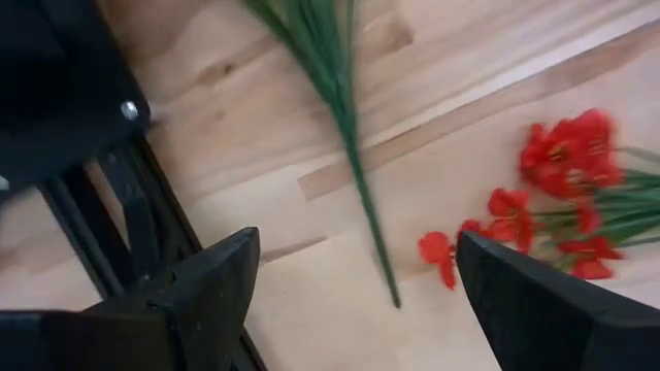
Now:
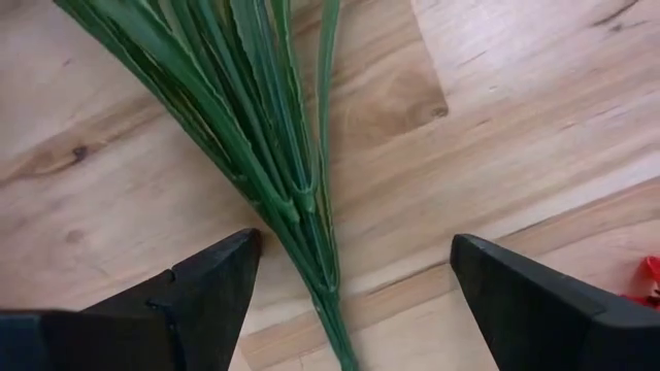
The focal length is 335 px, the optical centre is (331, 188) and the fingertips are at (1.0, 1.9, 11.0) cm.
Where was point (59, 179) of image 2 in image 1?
[216, 85]
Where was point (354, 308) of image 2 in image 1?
[367, 157]
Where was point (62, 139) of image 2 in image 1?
[220, 62]
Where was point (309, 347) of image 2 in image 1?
[344, 182]
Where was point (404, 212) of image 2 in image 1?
[392, 99]
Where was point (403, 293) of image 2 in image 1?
[394, 147]
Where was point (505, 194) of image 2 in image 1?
[446, 86]
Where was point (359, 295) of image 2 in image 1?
[370, 148]
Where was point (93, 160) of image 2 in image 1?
[234, 73]
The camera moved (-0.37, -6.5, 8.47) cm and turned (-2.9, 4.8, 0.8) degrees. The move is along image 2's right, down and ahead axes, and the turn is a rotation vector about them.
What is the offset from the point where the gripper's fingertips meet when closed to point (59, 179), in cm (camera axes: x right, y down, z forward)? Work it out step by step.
In image 1: (216, 85)
Lens distortion: small
Corrected for the turn = (216, 85) rotated by (2.9, -4.8, -0.8) degrees = (180, 64)
Shift in x = 180 - 59 = 121 px
Pixels from centre = 180 - 331 = -151 px
Depth = (focal length * move right - pixels from centre * move ahead) / shift = (335 * (-0.37) - (-151) * 8.47) / 121 = (-123.95 - (-1278.97)) / 121 = 1155.02 / 121 = 9.5 cm
Right of the camera = (x - centre x) * depth / focal length = (59 - 331) * 9.5 / 335 = -7.7 cm
Down from the camera = (y - centre y) * depth / focal length = (179 - 188) * 9.5 / 335 = -0.3 cm
From the fingertips = (right, down, depth) - fingertips = (-7.7, -0.3, 9.5) - (1.0, 1.9, 11.0) = (-8.7, -2.2, -1.5) cm
Between the fingers? no
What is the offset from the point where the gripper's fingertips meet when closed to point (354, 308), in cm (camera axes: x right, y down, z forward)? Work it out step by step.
In image 1: (367, 157)
Lens distortion: small
Corrected for the turn = (367, 157) rotated by (2.9, -4.8, -0.8) degrees = (338, 140)
Shift in y = 140 - 308 = -168 px
Pixels from centre = 140 - 188 = -48 px
Depth = (focal length * move down - pixels from centre * move ahead) / shift = (335 * (-6.5) - (-48) * 8.47) / (-168) = (-2177.5 - (-406.56)) / (-168) = -1770.94 / (-168) = 10.5 cm
Right of the camera = (x - centre x) * depth / focal length = (354 - 331) * 10.5 / 335 = 0.7 cm
Down from the camera = (y - centre y) * depth / focal length = (308 - 188) * 10.5 / 335 = 3.8 cm
From the fingertips = (right, down, depth) - fingertips = (0.7, 3.8, 10.5) - (1.0, 1.9, 11.0) = (-0.3, 1.9, -0.5) cm
Between the fingers? maybe
